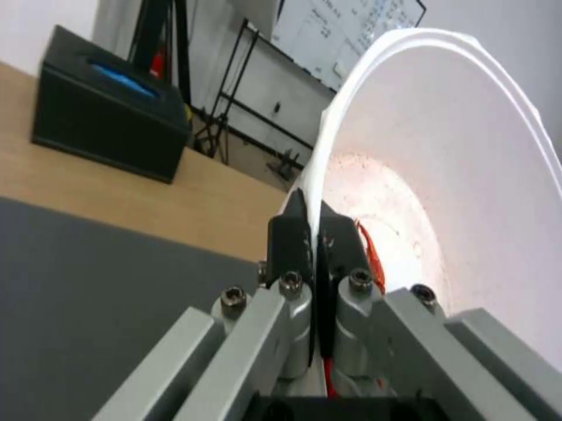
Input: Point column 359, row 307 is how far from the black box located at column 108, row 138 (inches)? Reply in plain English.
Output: The segment joining the black box located at column 108, row 138 and point column 359, row 307 has a length of 17.3in.
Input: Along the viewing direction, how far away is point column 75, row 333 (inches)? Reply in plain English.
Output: Seen from the camera, point column 75, row 333 lies at a depth of 10.8in.
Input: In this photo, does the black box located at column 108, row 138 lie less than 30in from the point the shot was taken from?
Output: yes
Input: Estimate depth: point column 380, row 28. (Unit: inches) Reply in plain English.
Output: From where the picture was taken, point column 380, row 28 is about 109.9in away.
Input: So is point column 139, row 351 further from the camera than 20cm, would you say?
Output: yes
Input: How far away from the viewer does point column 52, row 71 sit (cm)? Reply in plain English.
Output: Along the camera's viewing axis, point column 52, row 71 is 35.1cm out.
